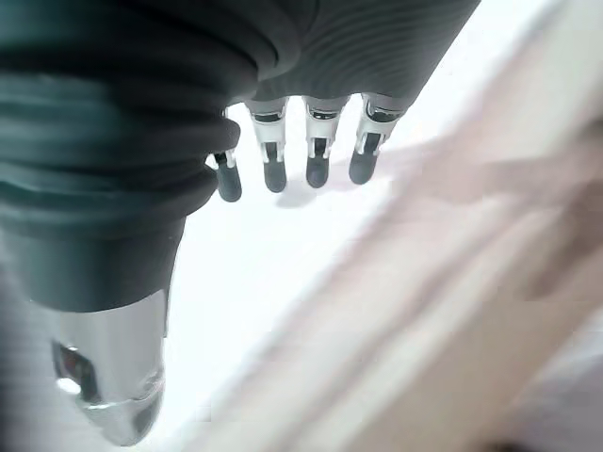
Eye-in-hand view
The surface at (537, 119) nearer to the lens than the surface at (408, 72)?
no

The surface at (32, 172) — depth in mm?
48

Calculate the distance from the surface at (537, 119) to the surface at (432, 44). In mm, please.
193

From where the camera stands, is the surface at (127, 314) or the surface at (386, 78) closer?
surface at (127, 314)

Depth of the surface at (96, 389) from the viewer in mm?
71

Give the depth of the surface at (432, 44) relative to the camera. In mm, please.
78

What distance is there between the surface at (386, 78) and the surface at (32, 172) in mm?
90

